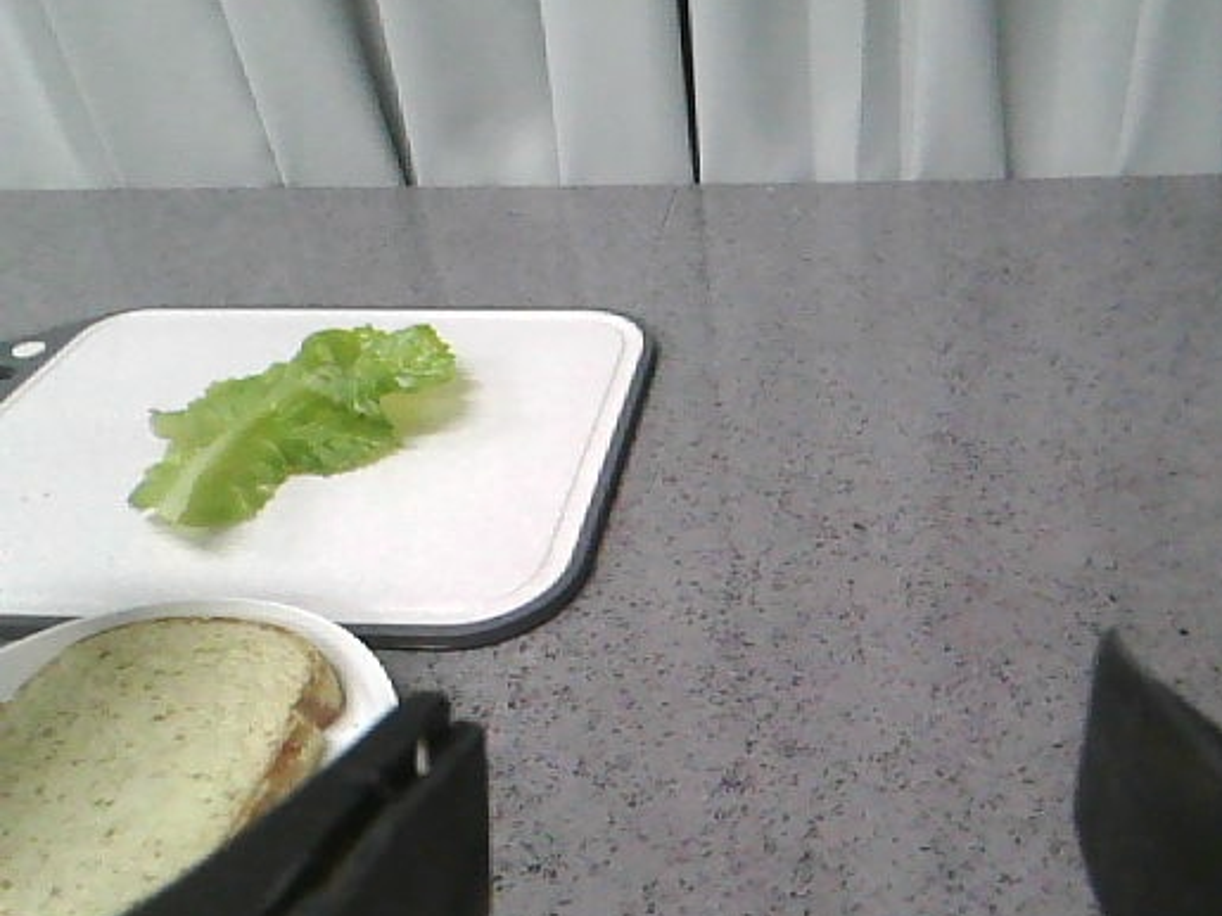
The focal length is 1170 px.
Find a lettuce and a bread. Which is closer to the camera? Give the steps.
Lettuce: pixel (309, 416), depth ≈ 51.9 cm
Bread: pixel (160, 734), depth ≈ 36.1 cm
Compare the depths: 36.1 < 51.9
Answer: bread
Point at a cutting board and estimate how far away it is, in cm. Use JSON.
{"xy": [452, 544], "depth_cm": 46.2}
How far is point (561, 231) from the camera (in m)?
0.713
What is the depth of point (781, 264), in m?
0.662
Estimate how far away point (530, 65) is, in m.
0.745
